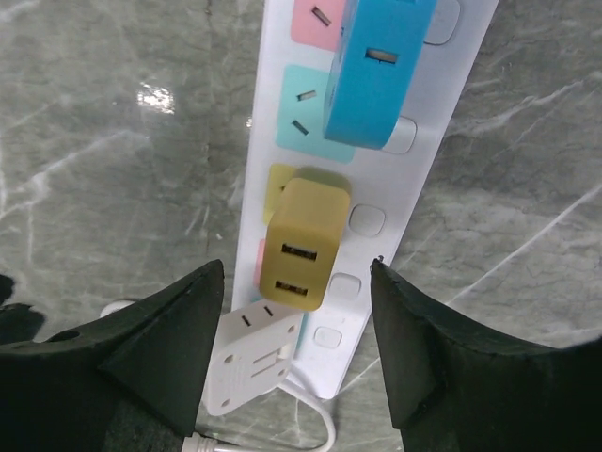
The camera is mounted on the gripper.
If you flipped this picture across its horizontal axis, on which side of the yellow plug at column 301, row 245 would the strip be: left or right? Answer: right
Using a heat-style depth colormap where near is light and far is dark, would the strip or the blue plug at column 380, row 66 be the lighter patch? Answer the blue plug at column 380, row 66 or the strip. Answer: the blue plug
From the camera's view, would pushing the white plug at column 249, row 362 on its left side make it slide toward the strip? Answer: yes
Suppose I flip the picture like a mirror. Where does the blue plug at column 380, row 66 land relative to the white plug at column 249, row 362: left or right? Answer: left
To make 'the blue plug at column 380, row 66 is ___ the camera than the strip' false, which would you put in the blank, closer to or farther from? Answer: farther from
